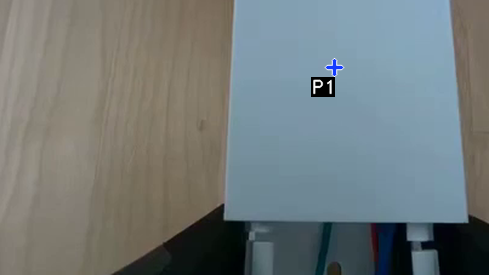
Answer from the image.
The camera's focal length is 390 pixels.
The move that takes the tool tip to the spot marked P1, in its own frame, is 0.3 centimetres to the left, 4.2 centimetres up and 1.1 centimetres back.
